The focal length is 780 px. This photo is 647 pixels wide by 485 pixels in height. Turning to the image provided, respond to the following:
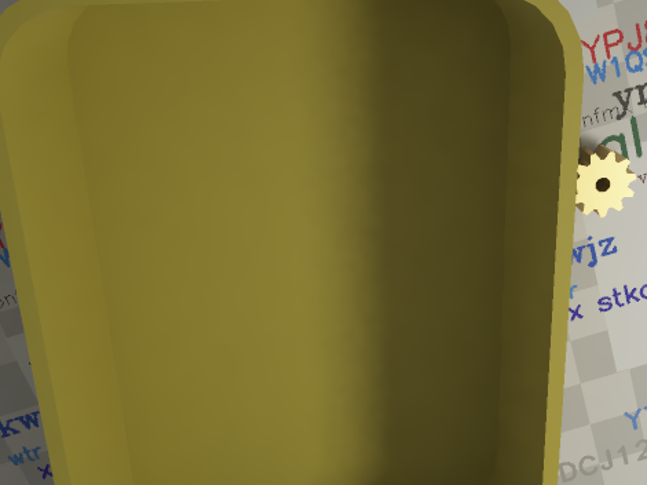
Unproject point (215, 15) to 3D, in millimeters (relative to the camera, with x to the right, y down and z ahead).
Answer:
(-48, -101, 345)

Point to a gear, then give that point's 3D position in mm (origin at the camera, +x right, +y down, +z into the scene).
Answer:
(602,181), at (137, -30, 373)

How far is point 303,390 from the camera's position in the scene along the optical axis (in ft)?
1.362

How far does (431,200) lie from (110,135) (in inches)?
6.09

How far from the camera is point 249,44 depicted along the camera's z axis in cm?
35.0

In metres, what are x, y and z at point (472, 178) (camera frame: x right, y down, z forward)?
(0.073, -0.031, 0.374)

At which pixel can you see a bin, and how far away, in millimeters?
(292, 251), 386 millimeters

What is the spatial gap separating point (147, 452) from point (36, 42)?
0.747 ft

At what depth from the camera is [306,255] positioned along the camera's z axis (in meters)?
0.387

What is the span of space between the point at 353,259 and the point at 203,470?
0.148 meters

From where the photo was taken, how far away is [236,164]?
370 mm

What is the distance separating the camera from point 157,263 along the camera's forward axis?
388mm

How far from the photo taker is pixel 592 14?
34.9cm

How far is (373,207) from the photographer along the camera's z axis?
1.242 ft

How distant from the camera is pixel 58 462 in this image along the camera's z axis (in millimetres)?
330
